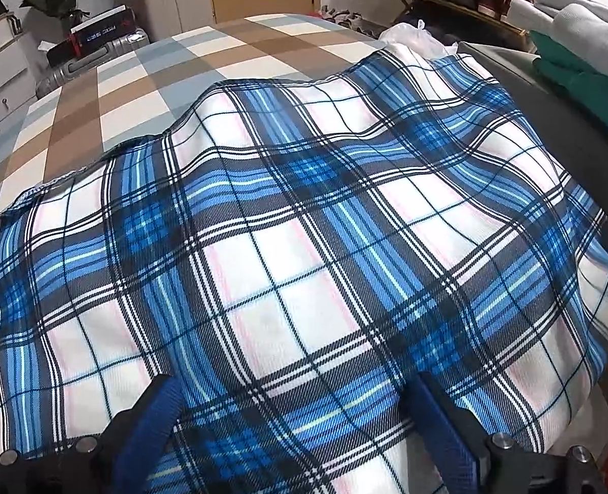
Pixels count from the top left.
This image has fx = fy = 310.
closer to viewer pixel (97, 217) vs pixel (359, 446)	pixel (359, 446)
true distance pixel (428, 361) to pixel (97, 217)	176 mm
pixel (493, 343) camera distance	110 mm
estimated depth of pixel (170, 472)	82 mm
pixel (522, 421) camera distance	91 mm
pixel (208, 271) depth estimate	118 mm
